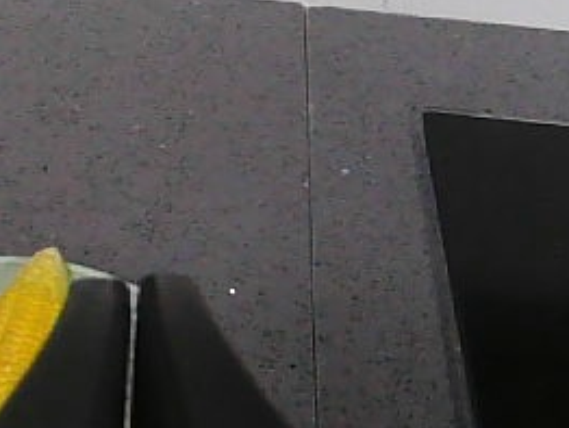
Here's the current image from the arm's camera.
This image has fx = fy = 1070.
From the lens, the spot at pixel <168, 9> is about 0.64 m away.
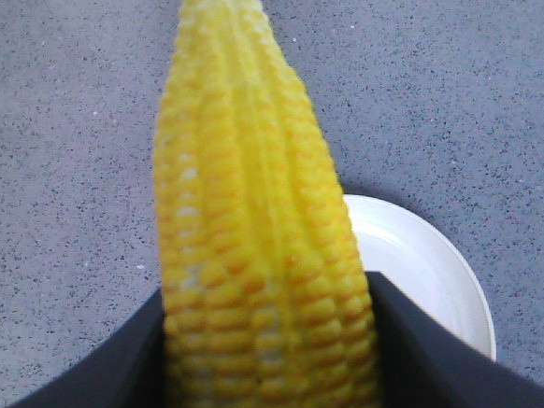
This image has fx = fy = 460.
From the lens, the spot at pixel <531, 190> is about 0.38 m away.
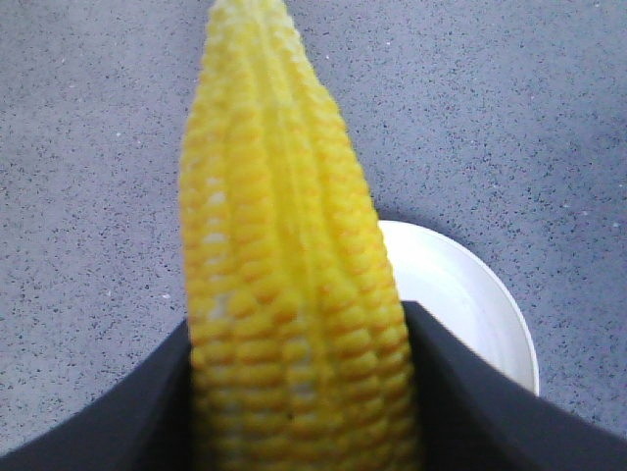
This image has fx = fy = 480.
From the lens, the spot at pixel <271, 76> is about 0.10 m away.
